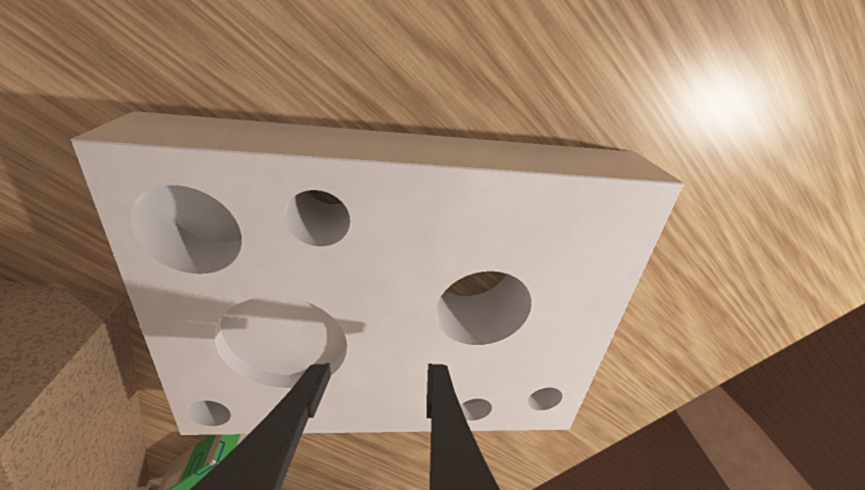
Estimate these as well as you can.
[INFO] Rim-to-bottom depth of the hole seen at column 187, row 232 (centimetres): 2.2
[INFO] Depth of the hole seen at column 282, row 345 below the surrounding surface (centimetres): 0.7
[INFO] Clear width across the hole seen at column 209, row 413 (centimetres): 1.9
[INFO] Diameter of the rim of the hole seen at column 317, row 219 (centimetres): 2.2
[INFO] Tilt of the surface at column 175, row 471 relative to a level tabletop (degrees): 90
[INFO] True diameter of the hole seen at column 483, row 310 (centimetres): 4.0
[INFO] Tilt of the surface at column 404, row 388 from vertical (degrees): 90
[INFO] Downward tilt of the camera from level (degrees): 58
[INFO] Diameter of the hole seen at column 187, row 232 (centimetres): 3.4
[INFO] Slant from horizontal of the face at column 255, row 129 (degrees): 90
